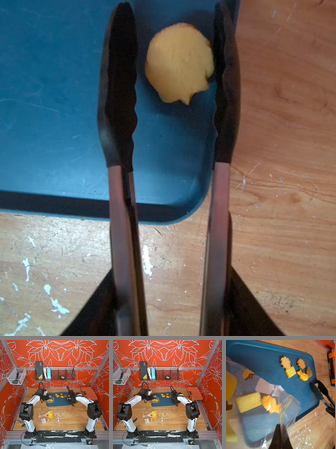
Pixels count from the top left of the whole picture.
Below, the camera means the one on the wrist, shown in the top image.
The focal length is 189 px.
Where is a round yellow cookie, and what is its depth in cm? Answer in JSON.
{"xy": [180, 63], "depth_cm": 10.6}
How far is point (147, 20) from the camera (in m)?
0.125
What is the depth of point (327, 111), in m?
0.147
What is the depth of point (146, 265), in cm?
16.6
